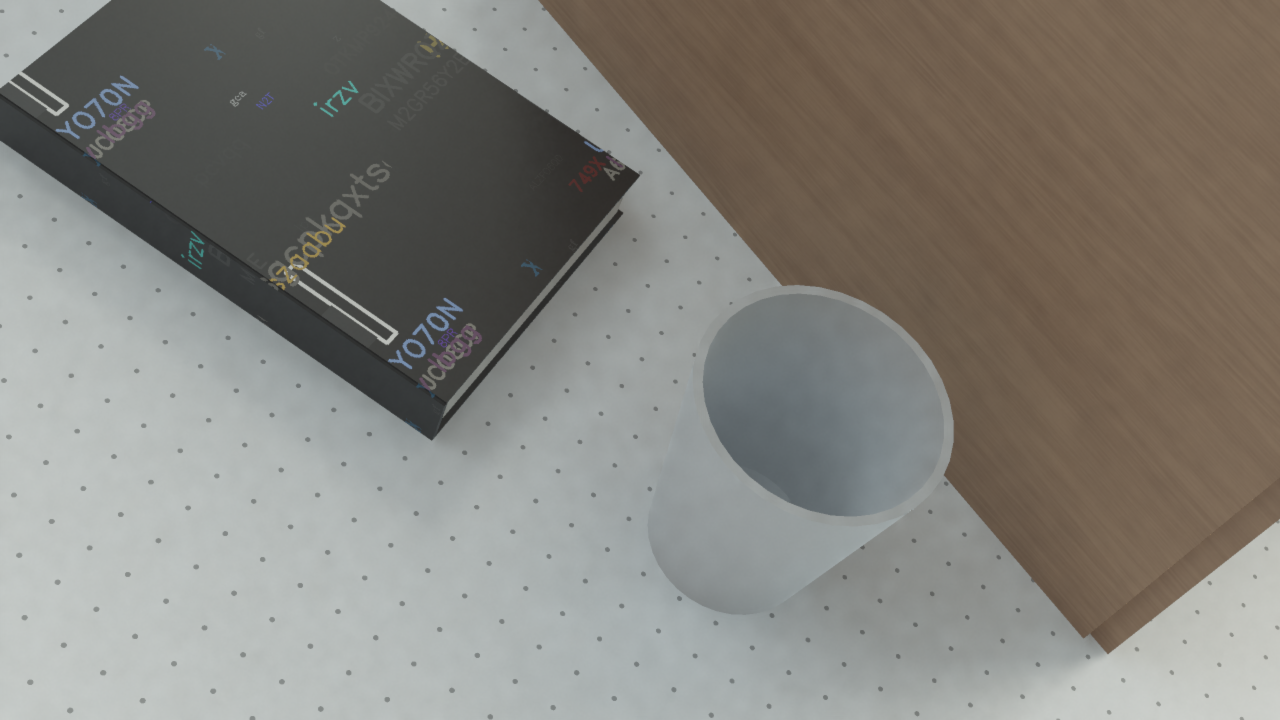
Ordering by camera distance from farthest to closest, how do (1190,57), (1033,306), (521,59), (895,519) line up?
(521,59), (1033,306), (895,519), (1190,57)

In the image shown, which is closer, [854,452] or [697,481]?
[697,481]

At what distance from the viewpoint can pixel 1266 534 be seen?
2.110ft

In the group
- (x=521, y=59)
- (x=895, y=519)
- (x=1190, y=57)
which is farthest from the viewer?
(x=521, y=59)

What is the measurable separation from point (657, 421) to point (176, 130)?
7.23 inches

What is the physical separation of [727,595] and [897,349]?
93 millimetres

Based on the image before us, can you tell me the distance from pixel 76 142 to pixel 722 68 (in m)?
0.215

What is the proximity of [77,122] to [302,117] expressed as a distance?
0.235 feet

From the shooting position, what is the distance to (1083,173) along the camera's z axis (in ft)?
1.672

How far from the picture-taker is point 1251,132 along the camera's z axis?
1.508ft

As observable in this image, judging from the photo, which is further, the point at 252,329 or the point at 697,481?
the point at 252,329

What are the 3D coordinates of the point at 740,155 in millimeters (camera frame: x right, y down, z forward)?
(35, -72, 628)

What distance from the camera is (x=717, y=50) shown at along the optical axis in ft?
2.010

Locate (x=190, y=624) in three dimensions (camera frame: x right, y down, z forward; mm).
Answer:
(-130, 77, 518)

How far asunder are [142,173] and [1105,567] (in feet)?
1.091

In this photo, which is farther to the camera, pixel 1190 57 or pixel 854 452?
pixel 854 452

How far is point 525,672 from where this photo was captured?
1.766ft

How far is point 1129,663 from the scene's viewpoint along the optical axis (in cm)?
59.9

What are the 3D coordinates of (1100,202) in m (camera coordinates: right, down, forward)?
(0.131, -0.045, 0.509)

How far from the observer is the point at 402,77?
61.4 centimetres

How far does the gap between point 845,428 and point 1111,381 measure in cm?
8.2

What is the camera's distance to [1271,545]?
2.103 ft

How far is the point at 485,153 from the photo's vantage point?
607 mm
